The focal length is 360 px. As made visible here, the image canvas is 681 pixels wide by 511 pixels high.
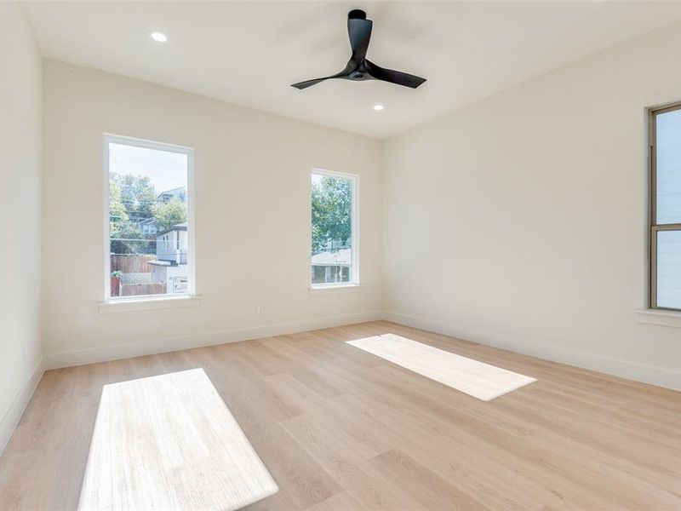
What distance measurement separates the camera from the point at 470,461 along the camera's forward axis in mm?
1908

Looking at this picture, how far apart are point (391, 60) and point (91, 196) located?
10.7 feet

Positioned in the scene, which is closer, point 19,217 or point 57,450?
point 57,450

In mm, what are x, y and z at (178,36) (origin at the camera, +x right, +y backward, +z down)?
(-1368, -3039, -1855)

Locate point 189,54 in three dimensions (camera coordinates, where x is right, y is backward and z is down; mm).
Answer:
(-1390, -3313, -1858)

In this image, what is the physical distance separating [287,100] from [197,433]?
11.9 ft

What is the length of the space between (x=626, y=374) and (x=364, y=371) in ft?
7.59

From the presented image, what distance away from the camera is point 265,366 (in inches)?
139

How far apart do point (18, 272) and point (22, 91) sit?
1.32m

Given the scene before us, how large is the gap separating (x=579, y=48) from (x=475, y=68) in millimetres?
890

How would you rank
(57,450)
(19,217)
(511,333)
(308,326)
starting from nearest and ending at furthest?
1. (57,450)
2. (19,217)
3. (511,333)
4. (308,326)

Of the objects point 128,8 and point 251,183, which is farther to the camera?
point 251,183

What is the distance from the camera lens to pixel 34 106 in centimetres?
308

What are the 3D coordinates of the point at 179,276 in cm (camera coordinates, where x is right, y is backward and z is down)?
(-186, -417, 24)

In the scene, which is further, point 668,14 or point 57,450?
point 668,14

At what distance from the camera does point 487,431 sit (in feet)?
7.29

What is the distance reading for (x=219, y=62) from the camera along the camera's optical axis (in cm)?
346

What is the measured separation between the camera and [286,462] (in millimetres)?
1934

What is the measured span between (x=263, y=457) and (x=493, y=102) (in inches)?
168

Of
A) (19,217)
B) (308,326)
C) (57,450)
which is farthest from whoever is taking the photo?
(308,326)

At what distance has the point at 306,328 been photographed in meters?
5.06

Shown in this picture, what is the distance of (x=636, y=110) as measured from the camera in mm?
3007

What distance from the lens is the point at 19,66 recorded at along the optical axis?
257 cm
